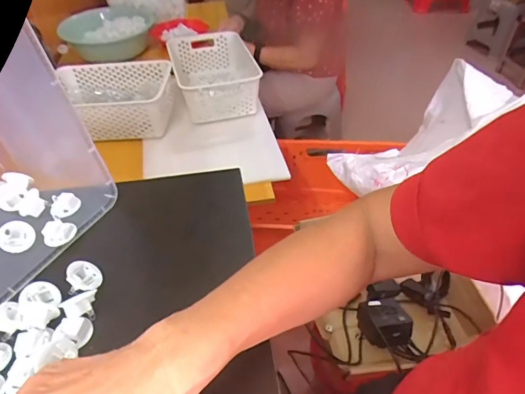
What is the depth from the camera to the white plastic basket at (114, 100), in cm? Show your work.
Opposite edges: (60, 82), (173, 82)
Physical size across the view ≈ 29.1 cm
Apparent size = 173 − 60 = 113 px
Focal length ≈ 390 px
Depth = focal length × physical size / apparent size = 390 × 29.1 / 113 = 100.4 cm
